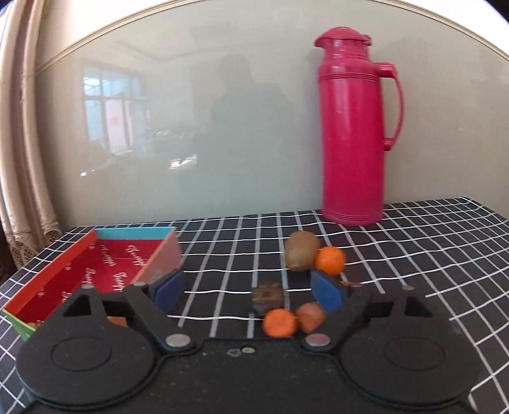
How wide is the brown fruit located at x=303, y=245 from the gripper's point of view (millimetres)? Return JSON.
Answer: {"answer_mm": 41}
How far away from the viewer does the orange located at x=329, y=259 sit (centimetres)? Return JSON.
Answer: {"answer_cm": 27.8}
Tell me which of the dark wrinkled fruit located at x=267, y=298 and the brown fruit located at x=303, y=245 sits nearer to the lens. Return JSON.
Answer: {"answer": "dark wrinkled fruit"}
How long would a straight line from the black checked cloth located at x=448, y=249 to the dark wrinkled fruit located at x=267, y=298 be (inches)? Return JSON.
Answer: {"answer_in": 12.3}
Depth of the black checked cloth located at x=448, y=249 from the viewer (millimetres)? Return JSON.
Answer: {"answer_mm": 284}
